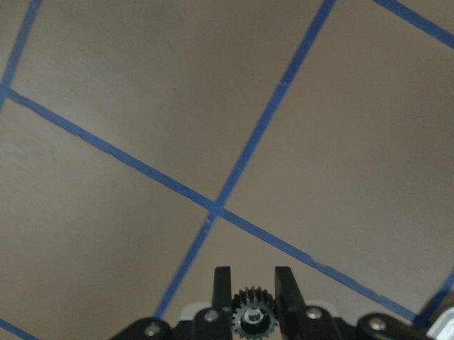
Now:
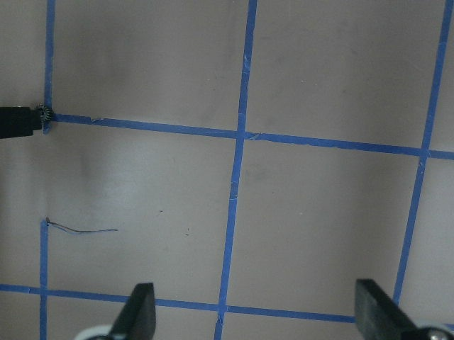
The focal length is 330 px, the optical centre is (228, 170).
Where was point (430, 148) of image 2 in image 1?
[224, 206]
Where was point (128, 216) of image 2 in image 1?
out of view
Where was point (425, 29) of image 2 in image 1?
[270, 57]
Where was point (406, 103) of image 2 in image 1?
[213, 139]
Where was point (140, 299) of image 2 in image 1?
on the gripper
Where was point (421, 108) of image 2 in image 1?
[230, 154]
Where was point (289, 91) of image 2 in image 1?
[77, 61]
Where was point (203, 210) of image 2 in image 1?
out of view
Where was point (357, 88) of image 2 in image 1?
[160, 94]
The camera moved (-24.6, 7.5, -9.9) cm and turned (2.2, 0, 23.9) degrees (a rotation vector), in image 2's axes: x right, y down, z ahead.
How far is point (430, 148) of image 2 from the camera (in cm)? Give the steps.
Same point in image 1: (224, 206)
Lens distortion: small
With the camera's turn undone = (224, 206) rotated by (-2.2, 0, -23.9) degrees = (242, 217)
Shift in x = 242 - 430 = -188 px
Pixels from centre = 242 - 228 = 14 px
Depth = (focal length * move right - pixels from centre * move ahead) / shift = (330 * (-24.6) - 14 * (-9.9)) / (-188) = (-8118 - (-138.6)) / (-188) = -7979.4 / (-188) = 42.4 cm
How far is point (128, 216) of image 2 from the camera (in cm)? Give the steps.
Same point in image 1: out of view, so can't triangulate
Depth ~ 43.8 cm
